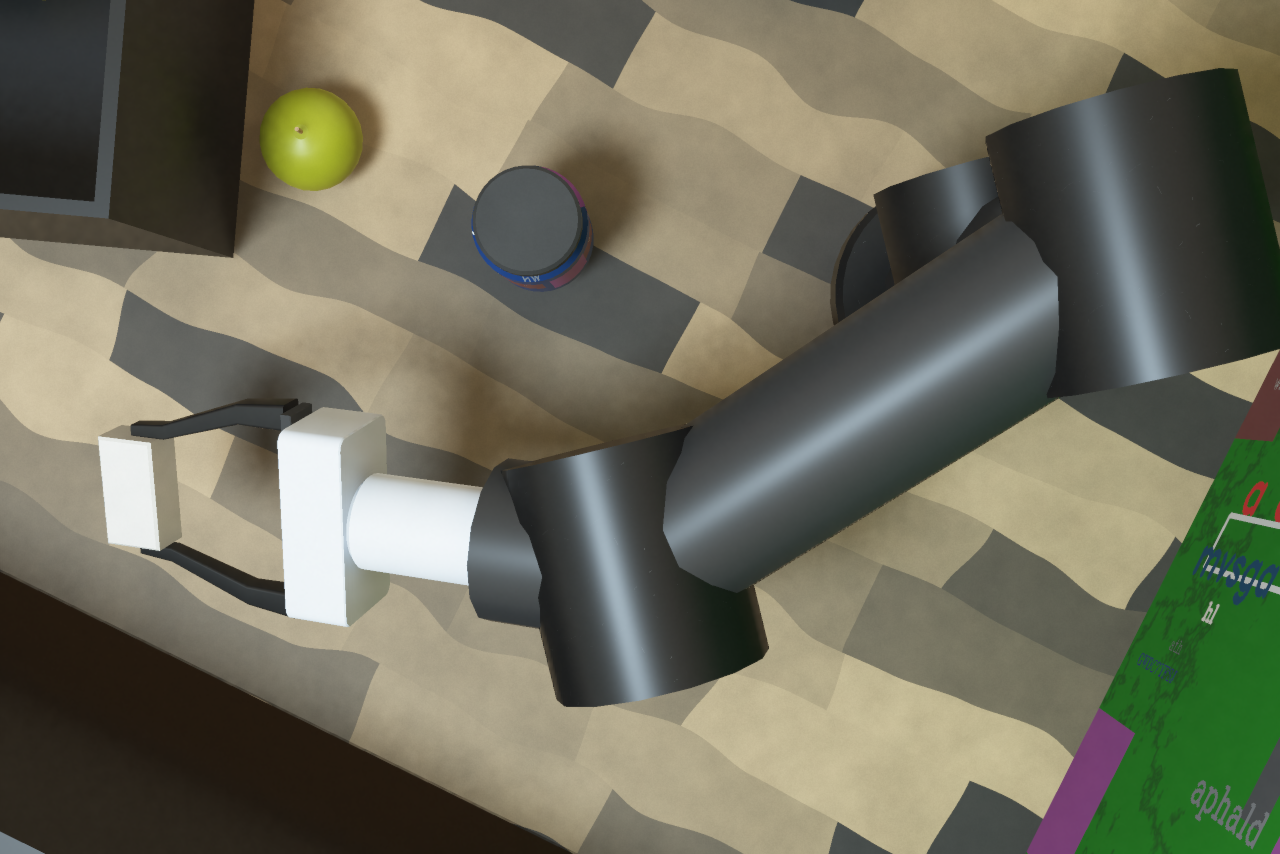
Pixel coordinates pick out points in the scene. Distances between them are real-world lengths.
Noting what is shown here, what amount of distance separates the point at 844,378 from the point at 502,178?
268 millimetres

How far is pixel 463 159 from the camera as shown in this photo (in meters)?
0.956

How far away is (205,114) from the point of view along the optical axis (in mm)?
876

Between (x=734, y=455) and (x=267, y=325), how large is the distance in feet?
1.289

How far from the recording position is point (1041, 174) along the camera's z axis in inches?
24.63

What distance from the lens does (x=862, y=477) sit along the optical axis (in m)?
0.674

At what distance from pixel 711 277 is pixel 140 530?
0.368 meters

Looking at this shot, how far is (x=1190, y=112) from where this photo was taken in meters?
0.605

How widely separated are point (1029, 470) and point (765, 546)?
32.3 centimetres

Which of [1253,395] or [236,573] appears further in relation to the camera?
[1253,395]

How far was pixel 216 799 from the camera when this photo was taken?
898 mm

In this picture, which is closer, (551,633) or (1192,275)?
(1192,275)

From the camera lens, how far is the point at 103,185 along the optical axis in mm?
739

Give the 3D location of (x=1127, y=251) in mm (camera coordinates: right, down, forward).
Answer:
(191, -69, 609)

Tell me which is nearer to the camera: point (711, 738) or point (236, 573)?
point (236, 573)

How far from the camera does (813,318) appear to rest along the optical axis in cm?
95.7

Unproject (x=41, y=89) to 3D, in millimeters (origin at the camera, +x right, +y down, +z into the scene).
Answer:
(-368, -207, 954)
